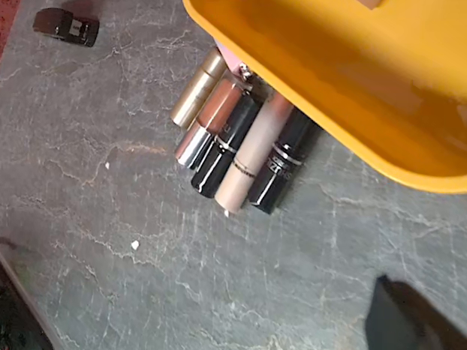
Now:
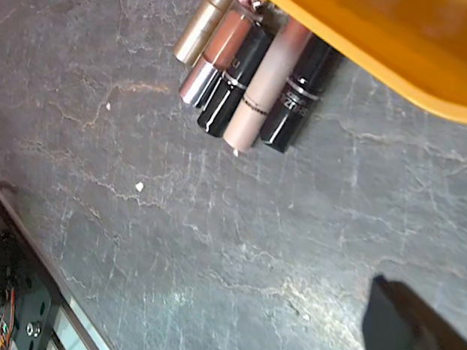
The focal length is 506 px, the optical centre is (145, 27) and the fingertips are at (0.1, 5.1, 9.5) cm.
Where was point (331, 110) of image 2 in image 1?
[313, 175]
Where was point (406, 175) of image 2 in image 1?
[379, 238]
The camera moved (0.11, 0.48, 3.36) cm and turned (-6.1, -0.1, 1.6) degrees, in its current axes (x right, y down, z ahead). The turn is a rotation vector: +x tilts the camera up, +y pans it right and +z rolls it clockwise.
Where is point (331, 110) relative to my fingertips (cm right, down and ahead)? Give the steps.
Match in image 1: (313, 175)
Lens distortion: small
With the camera's turn undone = (313, 175) rotated by (6.1, 0.1, -1.6) degrees = (313, 114)
Shift in x = 313 - 331 = -18 px
Pixels from centre = 313 - 145 = 168 px
Depth = (focal length × move right - pixels from centre × move ahead) / shift = (506 × 0.11 - 168 × 3.36) / (-18) = (55.66 - 564.48) / (-18) = -508.82 / (-18) = 28.3 cm
Right of the camera ≈ 10.3 cm
Down from the camera ≈ 4.3 cm
From the fingertips = (right, down, depth) - fingertips = (10.3, 4.3, 28.3) - (0.1, 5.1, 9.5) = (10.2, -0.8, 18.8) cm
Between the fingers? no
